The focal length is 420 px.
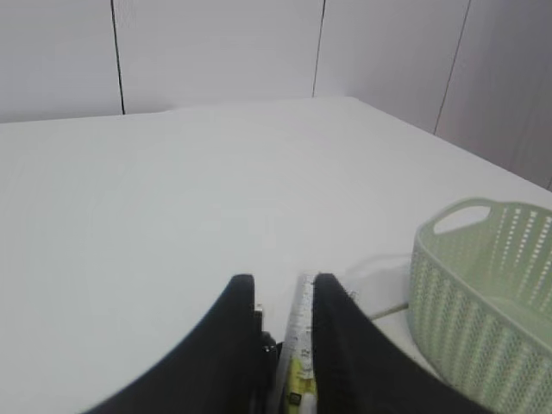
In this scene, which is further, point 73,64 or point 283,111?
point 283,111

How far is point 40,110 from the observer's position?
72.4 centimetres

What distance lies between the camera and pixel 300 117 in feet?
2.662

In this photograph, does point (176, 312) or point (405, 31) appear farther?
point (405, 31)

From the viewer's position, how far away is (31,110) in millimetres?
718

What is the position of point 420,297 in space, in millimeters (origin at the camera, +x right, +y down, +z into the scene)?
(102, 74, 304)

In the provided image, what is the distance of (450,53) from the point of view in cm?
103.9

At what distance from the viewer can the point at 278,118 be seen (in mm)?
802

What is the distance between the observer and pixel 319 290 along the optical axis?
0.107 m

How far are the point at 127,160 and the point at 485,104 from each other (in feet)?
3.268

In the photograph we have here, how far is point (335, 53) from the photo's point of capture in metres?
0.908

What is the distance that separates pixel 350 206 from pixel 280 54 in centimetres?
45.5

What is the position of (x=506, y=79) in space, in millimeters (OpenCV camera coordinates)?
(625, -307, 1165)

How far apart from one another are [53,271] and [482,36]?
107.5cm

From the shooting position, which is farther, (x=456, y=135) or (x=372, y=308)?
(x=456, y=135)

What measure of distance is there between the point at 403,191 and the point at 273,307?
28.7 centimetres

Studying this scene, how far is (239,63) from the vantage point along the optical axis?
83.0cm

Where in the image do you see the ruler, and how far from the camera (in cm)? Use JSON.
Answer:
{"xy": [303, 332], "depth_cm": 18.9}
